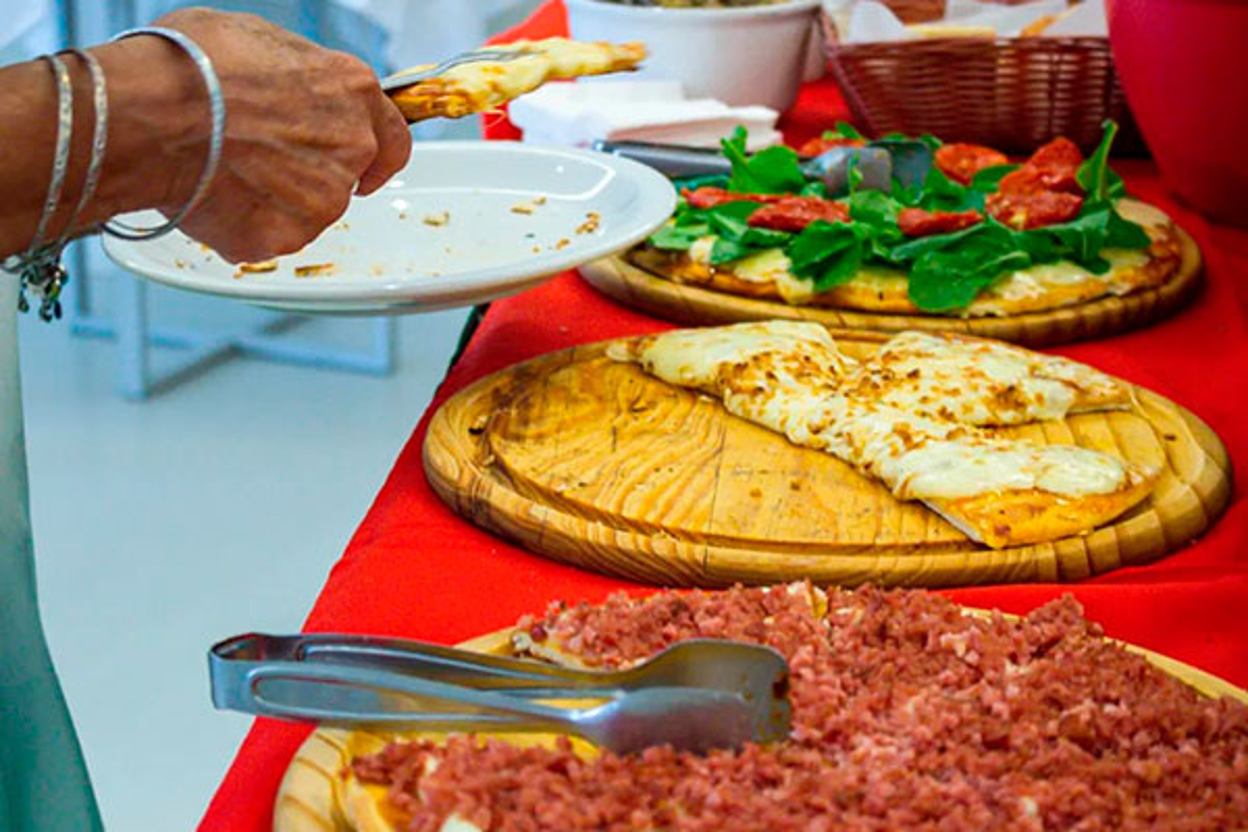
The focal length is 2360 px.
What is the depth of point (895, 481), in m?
1.031
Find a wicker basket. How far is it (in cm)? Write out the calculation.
Pixel: (982, 88)
Edges: (828, 67), (1124, 105)
Span in the image = √((1124 - 828)² + (105 - 67)²) = 298 px
Physical span ≈ 20.0 cm
Distance = focal length × physical span / span in the image = 2360 × 20.0 / 298 = 158.4 cm
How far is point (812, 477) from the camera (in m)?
1.052
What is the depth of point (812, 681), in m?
0.860
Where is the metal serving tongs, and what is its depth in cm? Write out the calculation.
Pixel: (508, 689)
Edges: (213, 677), (791, 710)
Span in the image = √((791 - 213)² + (710 - 677)²) = 579 px
Physical span ≈ 20.6 cm
Distance = focal length × physical span / span in the image = 2360 × 20.6 / 579 = 84.0 cm
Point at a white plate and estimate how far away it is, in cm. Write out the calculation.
Pixel: (454, 254)
Edges: (117, 263), (674, 192)
Span in the image = √((674 - 117)² + (263 - 192)²) = 562 px
Physical span ≈ 29.0 cm
Distance = focal length × physical span / span in the image = 2360 × 29.0 / 562 = 121.8 cm
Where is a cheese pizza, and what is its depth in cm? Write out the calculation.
Pixel: (920, 231)
Edges: (629, 256), (1178, 231)
Span in the image = √((1178 - 629)² + (256 - 231)²) = 550 px
Physical span ≈ 30.3 cm
Distance = focal length × physical span / span in the image = 2360 × 30.3 / 550 = 130.0 cm
